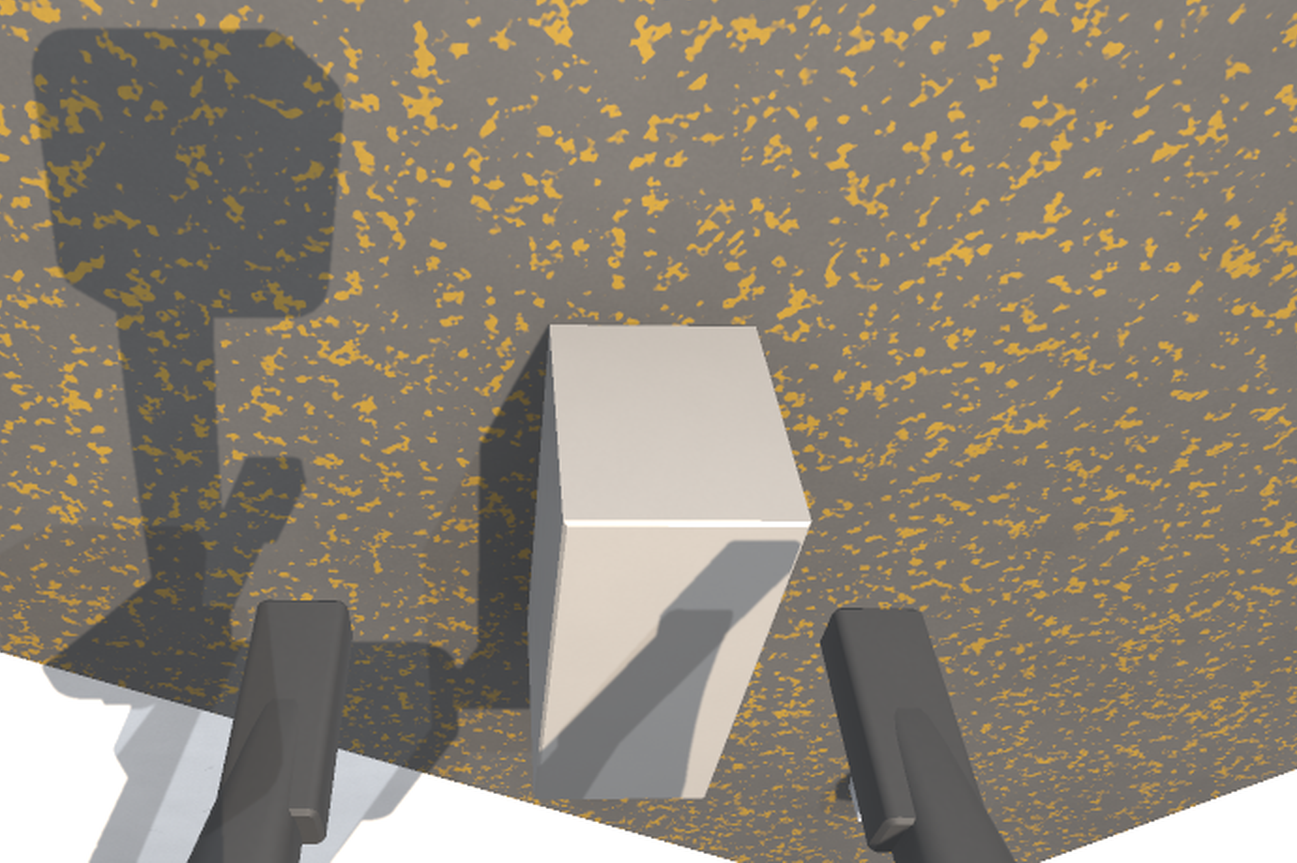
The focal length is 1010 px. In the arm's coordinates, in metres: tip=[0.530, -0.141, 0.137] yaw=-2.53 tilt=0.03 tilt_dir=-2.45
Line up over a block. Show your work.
Block: at (654, 554)
Where the gripper would land: (559, 285)
Error right in the image ≈ 0.012 m
Error up in the image ≈ -0.014 m
Image right, in the arm's axes = (cos(yaw), sin(yaw)) = (cos(-2.53), sin(-2.53)) = (-0.819, -0.574)
Image up, in the arm's axes = (-sin(yaw), cos(yaw)) = (0.574, -0.819)
Move = error right × image right + error up × image up = 0.012 × (-0.819, -0.574) + (-0.014) × (0.574, -0.819) = (-0.018, 0.005) m
Target = tip + move = (0.530, -0.141) + (-0.018, 0.005) = (0.512, -0.136) m
Length of the move = √((-0.018)² + 0.005²) = 0.019 m
Already lined up (within 0.02 m)? 0.019 < 0.02, so yes
